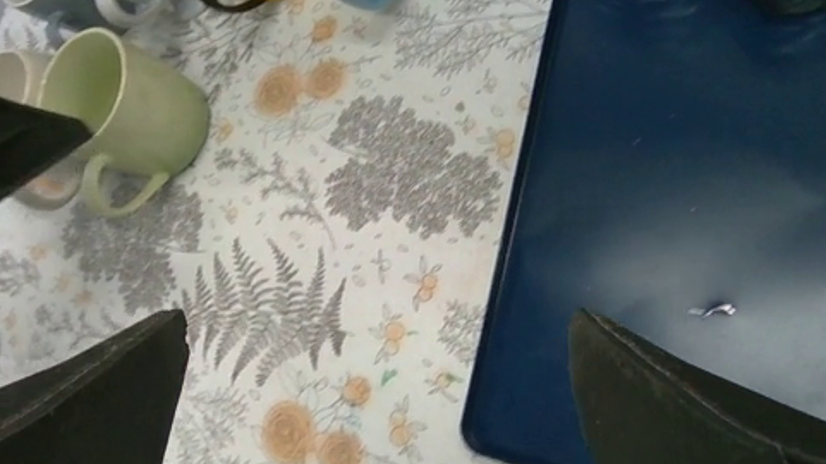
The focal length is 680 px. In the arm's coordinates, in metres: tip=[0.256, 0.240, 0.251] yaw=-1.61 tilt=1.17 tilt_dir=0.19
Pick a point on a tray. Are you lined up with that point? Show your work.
Tray: at (718, 155)
Where the gripper would land if lowered straight down: (595, 371)
Offset right in the image ~ 0.069 m
Offset up in the image ~ 0.107 m
Image right, in the arm's axes = (cos(yaw), sin(yaw)) = (cos(-1.61), sin(-1.61)) = (-0.039, -0.999)
Image up, in the arm's axes = (-sin(yaw), cos(yaw)) = (0.999, -0.039)
Move = offset right * image right + offset up * image up = 0.069 * (-0.039, -0.999) + 0.107 * (0.999, -0.039) = (0.104, -0.073) m
New position = tip + move = (0.256, 0.240) + (0.104, -0.073) = (0.360, 0.167) m
Length of the move = sqrt(0.104**2 + (-0.073)**2) = 0.127 m
Lined up (within 0.02 m)? 0.127 >= 0.02, so no
